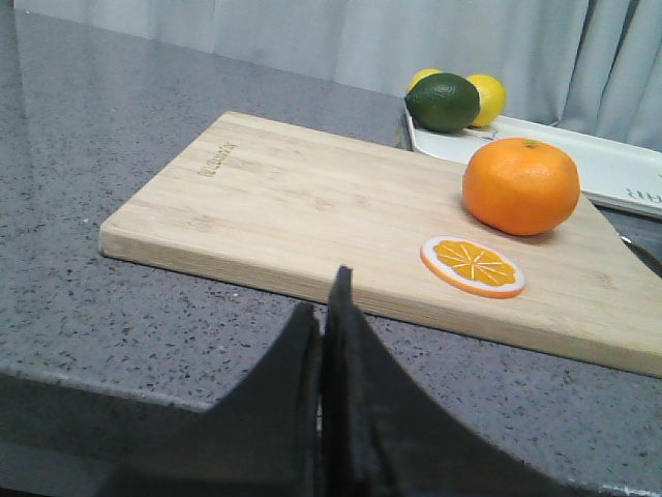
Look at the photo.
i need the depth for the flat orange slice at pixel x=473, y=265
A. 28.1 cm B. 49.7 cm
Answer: A
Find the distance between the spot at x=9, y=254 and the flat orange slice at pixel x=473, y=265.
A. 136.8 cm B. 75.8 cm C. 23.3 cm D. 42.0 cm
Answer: C
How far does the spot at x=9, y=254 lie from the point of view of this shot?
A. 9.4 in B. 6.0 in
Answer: A
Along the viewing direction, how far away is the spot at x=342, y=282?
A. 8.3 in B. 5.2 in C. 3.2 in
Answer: B
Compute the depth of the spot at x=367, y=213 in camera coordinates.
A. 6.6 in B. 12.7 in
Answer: B
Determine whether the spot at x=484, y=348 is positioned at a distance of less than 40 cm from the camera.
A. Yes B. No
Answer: A
